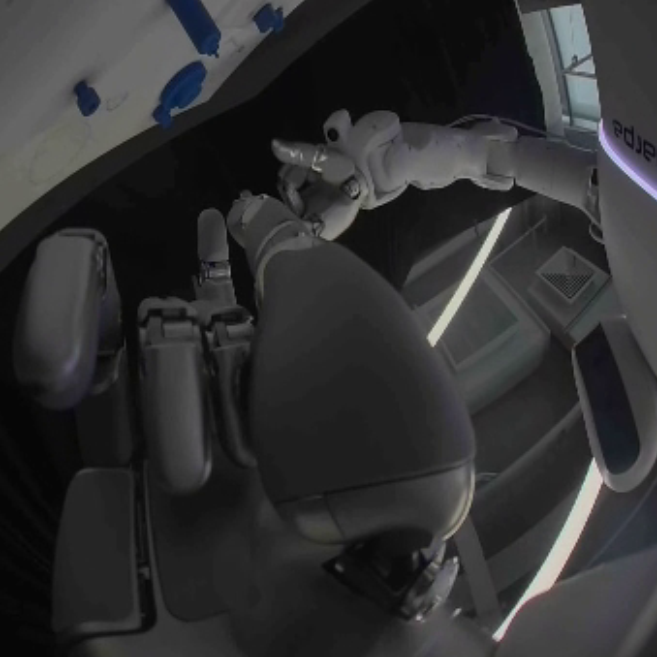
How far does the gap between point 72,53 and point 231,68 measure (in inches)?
12.46

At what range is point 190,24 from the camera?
3.25 inches

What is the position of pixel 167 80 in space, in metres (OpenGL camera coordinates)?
(-0.151, 0.193, -0.171)

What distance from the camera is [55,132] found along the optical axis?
8.7 centimetres

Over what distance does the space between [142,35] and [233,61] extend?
244 mm

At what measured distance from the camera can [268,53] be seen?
13.54 inches

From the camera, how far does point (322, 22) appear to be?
38.9cm

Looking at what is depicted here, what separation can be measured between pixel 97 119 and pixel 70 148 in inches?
1.21

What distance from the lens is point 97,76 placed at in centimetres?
7.8

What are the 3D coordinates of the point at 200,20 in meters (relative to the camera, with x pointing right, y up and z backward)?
(-0.061, 0.127, -0.083)

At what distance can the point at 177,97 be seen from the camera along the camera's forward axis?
0.20 m

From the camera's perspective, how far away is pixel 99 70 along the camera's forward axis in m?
0.08

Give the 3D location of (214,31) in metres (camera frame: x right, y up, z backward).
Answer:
(-0.055, 0.124, -0.089)

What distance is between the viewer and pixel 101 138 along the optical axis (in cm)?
15.1

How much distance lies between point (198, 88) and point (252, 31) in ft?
0.31

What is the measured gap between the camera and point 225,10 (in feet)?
0.45
